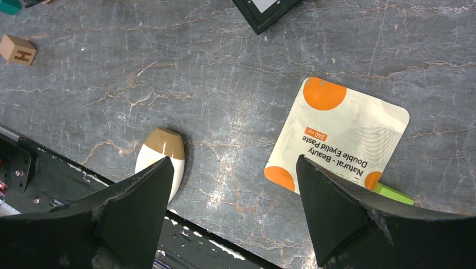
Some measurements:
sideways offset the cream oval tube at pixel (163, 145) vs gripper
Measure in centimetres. 8.1 cm left.
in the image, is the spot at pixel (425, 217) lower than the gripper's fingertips Yes.
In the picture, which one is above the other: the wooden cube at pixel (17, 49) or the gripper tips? The wooden cube at pixel (17, 49).
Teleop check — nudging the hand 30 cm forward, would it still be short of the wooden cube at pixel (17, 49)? No.
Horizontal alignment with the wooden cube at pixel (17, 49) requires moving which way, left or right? Left.
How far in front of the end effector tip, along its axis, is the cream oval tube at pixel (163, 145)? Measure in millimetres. 82 mm.
